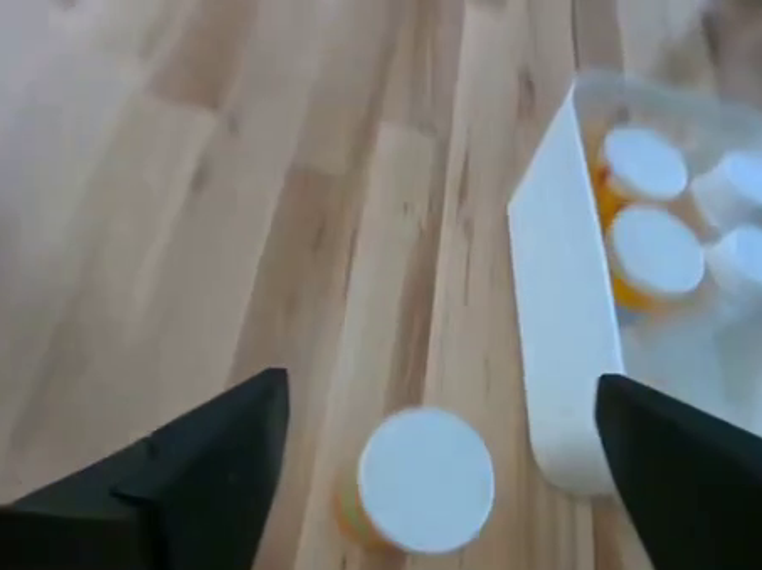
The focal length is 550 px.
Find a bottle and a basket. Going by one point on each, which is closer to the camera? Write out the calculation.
Bottle: at (424, 480), depth ≈ 18.0 cm
Basket: at (559, 337), depth ≈ 24.8 cm
Depths: 18.0 < 24.8
Closer to the camera: bottle
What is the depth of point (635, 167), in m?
0.27
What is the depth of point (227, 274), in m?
0.26
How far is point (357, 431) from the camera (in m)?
0.25
